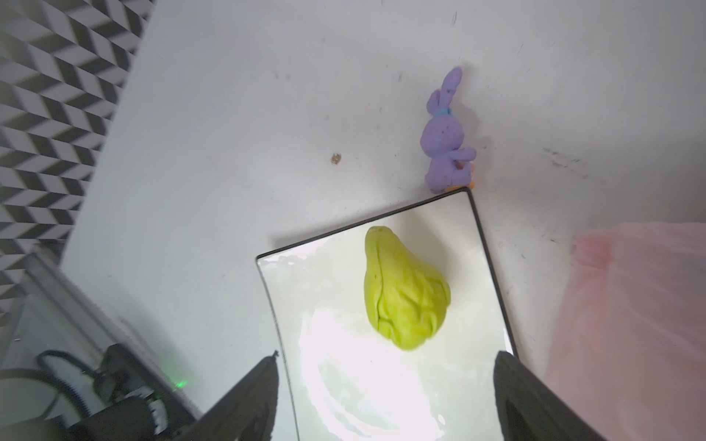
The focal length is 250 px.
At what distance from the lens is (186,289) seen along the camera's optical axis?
0.289 meters

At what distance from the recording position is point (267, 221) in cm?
26.2

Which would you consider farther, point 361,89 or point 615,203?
point 361,89

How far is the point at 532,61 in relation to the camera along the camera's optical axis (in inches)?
7.94

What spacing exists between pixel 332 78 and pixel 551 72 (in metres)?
0.191

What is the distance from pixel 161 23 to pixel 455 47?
36.4 centimetres

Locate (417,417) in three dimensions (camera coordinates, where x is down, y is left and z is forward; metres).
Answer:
(0.156, -0.042, 0.215)

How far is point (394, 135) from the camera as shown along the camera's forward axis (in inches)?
9.02

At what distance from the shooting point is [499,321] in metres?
0.203

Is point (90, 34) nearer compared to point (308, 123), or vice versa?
point (308, 123)

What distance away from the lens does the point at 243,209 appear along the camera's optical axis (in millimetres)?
270

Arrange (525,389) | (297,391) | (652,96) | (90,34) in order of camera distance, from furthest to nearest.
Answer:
(90,34) → (297,391) → (652,96) → (525,389)

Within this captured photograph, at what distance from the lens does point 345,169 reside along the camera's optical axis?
241 millimetres

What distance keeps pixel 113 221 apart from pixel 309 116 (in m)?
0.303

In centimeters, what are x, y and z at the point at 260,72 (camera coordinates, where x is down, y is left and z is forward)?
(-15.9, 12.0, 26.8)

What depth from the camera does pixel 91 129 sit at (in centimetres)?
33.9

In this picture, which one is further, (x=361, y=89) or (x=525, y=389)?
(x=361, y=89)

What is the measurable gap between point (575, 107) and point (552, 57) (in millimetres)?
43

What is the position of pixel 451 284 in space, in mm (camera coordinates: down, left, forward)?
(46, -69, 209)

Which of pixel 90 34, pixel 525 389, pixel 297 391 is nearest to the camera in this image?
pixel 525 389

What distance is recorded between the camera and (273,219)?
26.0cm

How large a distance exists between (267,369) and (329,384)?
18.0 centimetres

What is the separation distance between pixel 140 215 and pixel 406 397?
0.370 m
